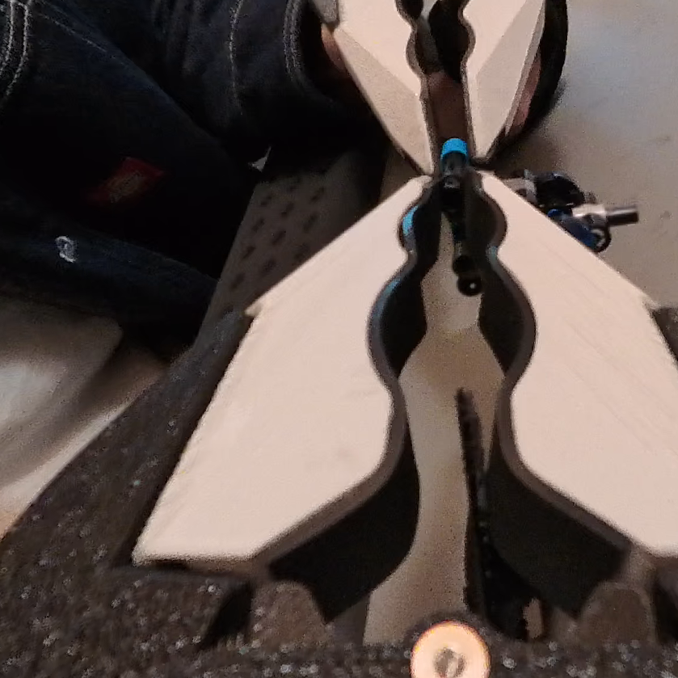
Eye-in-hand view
Estimate depth: the surface at (654,255). In mm, please.
199 millimetres.
am i right that the surface at (115,164) is further from camera than the surface at (640,625)
Yep.
Judging from the image, how far is the surface at (640,625) from the surface at (523,237) in mm?
65 millimetres.
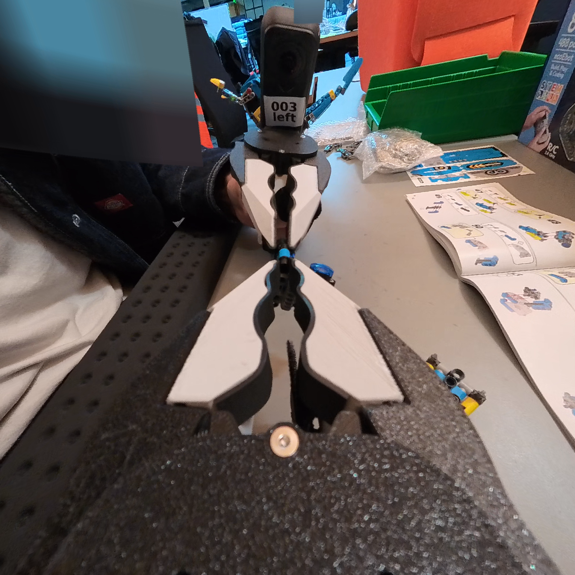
Estimate depth: the surface at (540,262). In mm, please.
239 millimetres.
am i right that the surface at (328,217) is further from camera than the surface at (44,430)
Yep.
Judging from the image, how far is the surface at (219,286) from the surface at (540,262) in mm?
342 millimetres.
